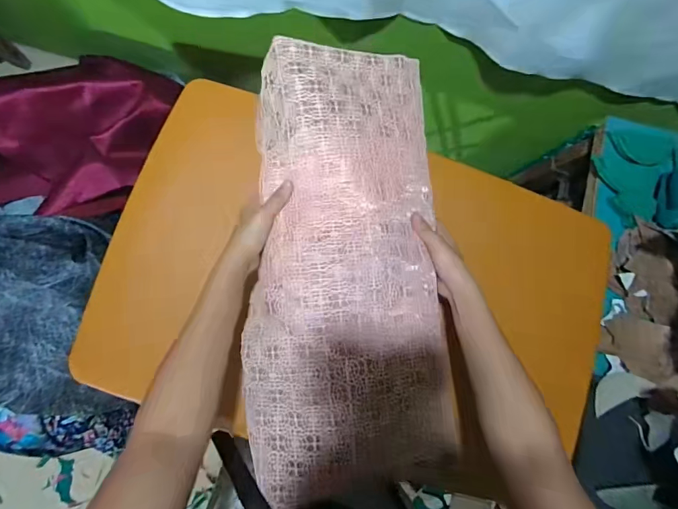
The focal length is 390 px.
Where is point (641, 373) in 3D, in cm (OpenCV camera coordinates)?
(56.1, 21.9, 72.1)

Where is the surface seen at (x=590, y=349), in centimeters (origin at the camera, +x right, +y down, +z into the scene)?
(40.6, 15.1, 62.5)

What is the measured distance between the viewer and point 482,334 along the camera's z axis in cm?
45.6

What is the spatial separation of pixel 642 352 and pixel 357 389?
61.8 centimetres

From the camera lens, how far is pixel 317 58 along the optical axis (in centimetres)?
47.2

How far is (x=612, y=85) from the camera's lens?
0.763 m

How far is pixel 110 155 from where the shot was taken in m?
1.009

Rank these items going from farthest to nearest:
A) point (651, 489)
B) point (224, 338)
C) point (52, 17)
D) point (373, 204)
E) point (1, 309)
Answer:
point (52, 17)
point (651, 489)
point (1, 309)
point (373, 204)
point (224, 338)

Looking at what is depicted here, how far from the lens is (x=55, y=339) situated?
2.145 ft

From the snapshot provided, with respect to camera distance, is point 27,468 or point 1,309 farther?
point 27,468

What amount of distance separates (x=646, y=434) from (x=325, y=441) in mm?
651

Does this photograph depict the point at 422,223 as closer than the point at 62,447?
Yes

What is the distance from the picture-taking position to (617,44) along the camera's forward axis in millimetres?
658

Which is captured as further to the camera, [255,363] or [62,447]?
[62,447]

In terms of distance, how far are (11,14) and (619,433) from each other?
1818 mm

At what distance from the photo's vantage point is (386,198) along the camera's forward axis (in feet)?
1.554

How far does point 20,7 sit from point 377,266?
1.356m

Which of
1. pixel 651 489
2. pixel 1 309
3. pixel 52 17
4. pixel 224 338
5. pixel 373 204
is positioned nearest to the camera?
pixel 224 338

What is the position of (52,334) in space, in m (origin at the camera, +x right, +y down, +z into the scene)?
(-0.481, 0.134, 0.652)

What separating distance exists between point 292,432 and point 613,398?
2.048 feet

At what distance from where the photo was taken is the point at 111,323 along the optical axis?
0.593m

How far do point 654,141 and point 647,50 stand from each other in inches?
8.08

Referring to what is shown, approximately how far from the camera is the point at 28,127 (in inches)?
39.75
